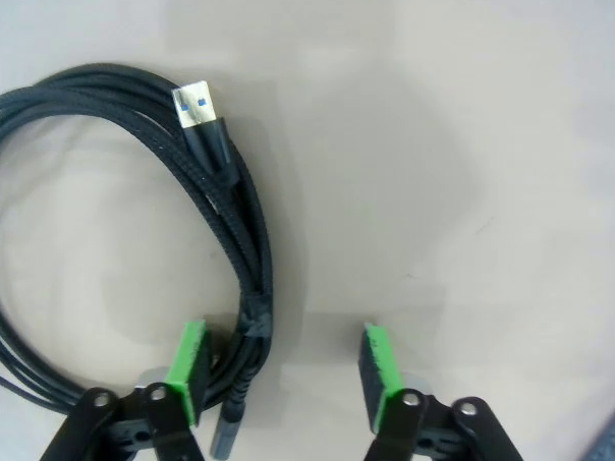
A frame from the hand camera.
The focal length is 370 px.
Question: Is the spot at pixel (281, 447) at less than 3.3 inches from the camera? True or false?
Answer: false

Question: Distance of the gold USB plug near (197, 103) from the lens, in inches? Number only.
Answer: 4.1

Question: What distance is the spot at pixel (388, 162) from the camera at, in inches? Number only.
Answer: 5.0

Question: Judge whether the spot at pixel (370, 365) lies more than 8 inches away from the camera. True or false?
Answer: false

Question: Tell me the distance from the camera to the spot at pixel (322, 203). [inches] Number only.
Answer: 5.1

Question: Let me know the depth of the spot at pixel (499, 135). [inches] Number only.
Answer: 4.8

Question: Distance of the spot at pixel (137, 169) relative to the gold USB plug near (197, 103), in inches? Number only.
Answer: 1.5

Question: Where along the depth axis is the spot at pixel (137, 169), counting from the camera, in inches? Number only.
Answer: 4.9

